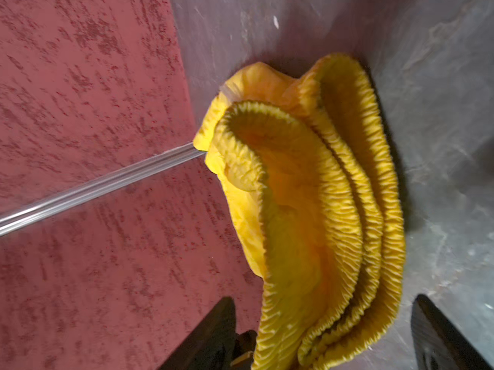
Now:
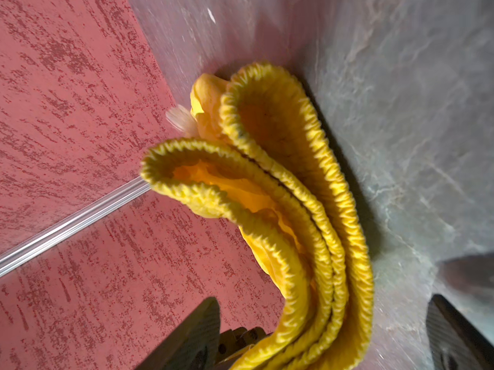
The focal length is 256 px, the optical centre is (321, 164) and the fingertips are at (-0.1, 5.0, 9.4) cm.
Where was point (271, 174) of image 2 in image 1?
[330, 146]
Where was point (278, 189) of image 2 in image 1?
[330, 160]
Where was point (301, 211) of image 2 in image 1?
[346, 183]
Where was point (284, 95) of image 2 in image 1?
[351, 85]
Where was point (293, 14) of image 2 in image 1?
[363, 31]
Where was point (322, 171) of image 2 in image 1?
[371, 153]
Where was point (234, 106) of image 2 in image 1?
[318, 82]
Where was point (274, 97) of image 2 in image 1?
[339, 86]
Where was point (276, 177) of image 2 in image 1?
[334, 149]
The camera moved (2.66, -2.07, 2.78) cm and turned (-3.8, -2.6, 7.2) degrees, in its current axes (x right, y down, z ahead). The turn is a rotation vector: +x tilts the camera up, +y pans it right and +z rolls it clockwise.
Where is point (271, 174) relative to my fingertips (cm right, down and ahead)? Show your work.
Match in image 1: (330, 146)
Lens distortion: small
With the camera's turn undone = (330, 146) rotated by (3.8, 2.6, -7.2) degrees = (338, 127)
Parallax in x = 338 - 271 = 67 px
Pixels from centre = 338 - 321 = 17 px
Depth = (focal length · move right - pixels from centre · move ahead) / parallax = (256 · 2.66 - 17 · 2.78) / 67 = (680.96 - 47.26) / 67 = 633.7 / 67 = 9.5 cm
Right of the camera = (x - centre x) · depth / focal length = (271 - 321) · 9.5 / 256 = -1.9 cm
Down from the camera = (y - centre y) · depth / focal length = (174 - 164) · 9.5 / 256 = 0.4 cm
Offset = (right, down, depth) - fingertips = (-1.9, 0.4, 9.5) - (-0.1, 5.0, 9.4) = (-1.8, -4.6, 0.1) cm
Between the fingers? no
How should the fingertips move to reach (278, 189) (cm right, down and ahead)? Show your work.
Match in image 1: (330, 160)
Lens distortion: small
With the camera's turn undone = (330, 160) rotated by (3.8, 2.6, -7.2) degrees = (340, 141)
Parallax in x = 340 - 278 = 62 px
Pixels from centre = 340 - 321 = 19 px
Depth = (focal length · move right - pixels from centre · move ahead) / parallax = (256 · 2.66 - 19 · 2.78) / 62 = (680.96 - 52.82) / 62 = 628.14 / 62 = 10.1 cm
Right of the camera = (x - centre x) · depth / focal length = (278 - 321) · 10.1 / 256 = -1.7 cm
Down from the camera = (y - centre y) · depth / focal length = (189 - 164) · 10.1 / 256 = 1.0 cm
Offset = (right, down, depth) - fingertips = (-1.7, 1.0, 10.1) - (-0.1, 5.0, 9.4) = (-1.6, -4.0, 0.7) cm
Between the fingers? no
